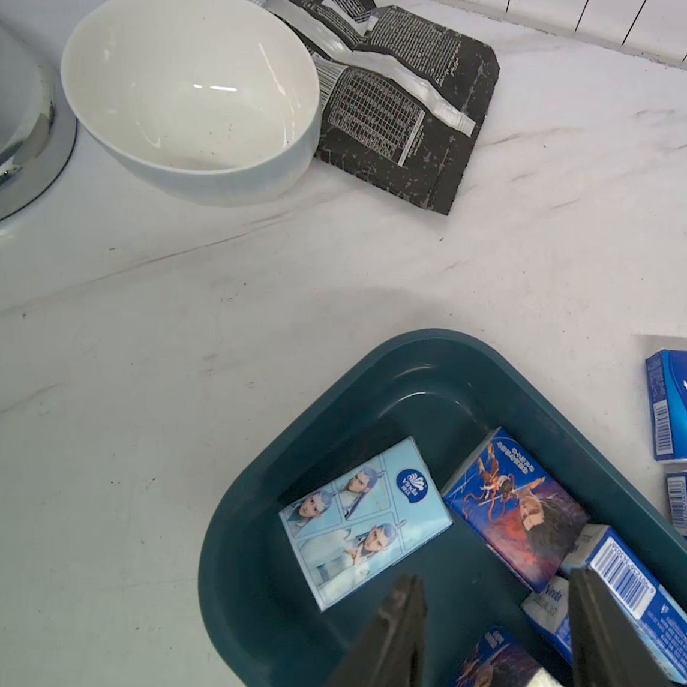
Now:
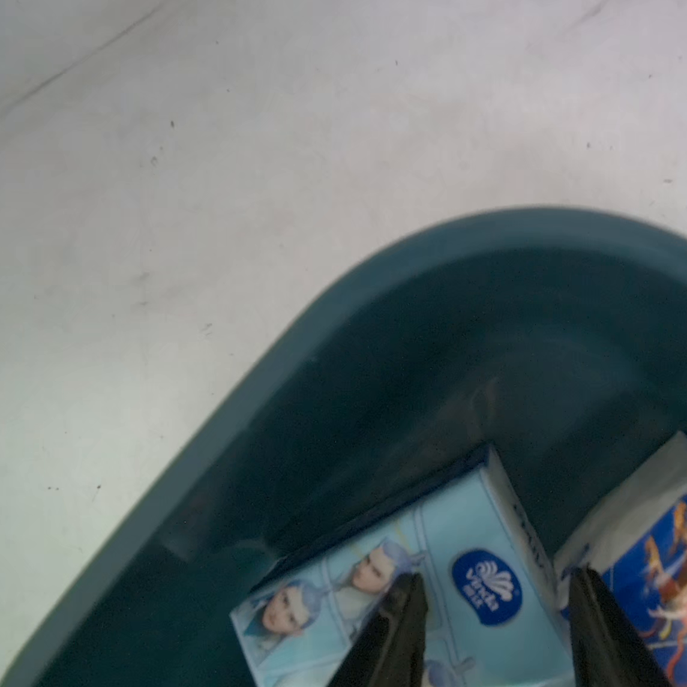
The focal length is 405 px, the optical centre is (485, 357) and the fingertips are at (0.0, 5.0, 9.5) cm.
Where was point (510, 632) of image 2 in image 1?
[422, 504]
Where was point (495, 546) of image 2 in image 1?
[416, 467]
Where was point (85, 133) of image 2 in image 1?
[189, 283]
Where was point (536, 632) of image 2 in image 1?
[433, 503]
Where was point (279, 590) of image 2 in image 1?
[308, 497]
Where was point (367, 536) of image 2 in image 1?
[356, 468]
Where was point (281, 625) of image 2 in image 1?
[309, 513]
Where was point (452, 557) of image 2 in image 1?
[396, 472]
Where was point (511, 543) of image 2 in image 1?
[423, 465]
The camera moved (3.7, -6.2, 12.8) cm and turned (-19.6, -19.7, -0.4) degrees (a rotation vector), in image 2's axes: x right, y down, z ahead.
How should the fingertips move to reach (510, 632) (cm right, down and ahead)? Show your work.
Match in image 1: (422, 504)
Lens distortion: small
With the camera's turn undone = (422, 504) rotated by (19.6, 19.7, 0.4) degrees = (563, 359)
Shift in y = 359 - 632 = -273 px
Pixels from centre = 359 - 357 = 2 px
Depth = (focal length * move down - pixels from centre * move ahead) / shift = (405 * (-6.2) - 2 * 12.8) / (-273) = (-2511 - 25.6) / (-273) = -2536.6 / (-273) = 9.3 cm
Right of the camera: about 0.6 cm
Down from the camera: about 5.9 cm
From the fingertips = (right, down, depth) - fingertips = (0.6, 5.9, 9.3) - (0.0, 5.0, 9.5) = (0.6, 0.9, -0.2) cm
Between the fingers? yes
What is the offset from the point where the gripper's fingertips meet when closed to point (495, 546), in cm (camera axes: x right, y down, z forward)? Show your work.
Match in image 1: (416, 467)
Lens distortion: small
With the camera's turn undone = (416, 467) rotated by (19.6, 19.7, 0.4) degrees = (558, 325)
Shift in y = 325 - 546 = -221 px
Pixels from centre = 325 - 357 = -32 px
Depth = (focal length * move down - pixels from centre * move ahead) / shift = (405 * (-6.2) - (-32) * 12.8) / (-221) = (-2511 - (-409.6)) / (-221) = -2101.4 / (-221) = 9.5 cm
Right of the camera: about 0.2 cm
Down from the camera: about 4.2 cm
From the fingertips = (right, down, depth) - fingertips = (0.2, 4.2, 9.5) - (0.0, 5.0, 9.5) = (0.2, -0.8, 0.0) cm
Between the fingers? yes
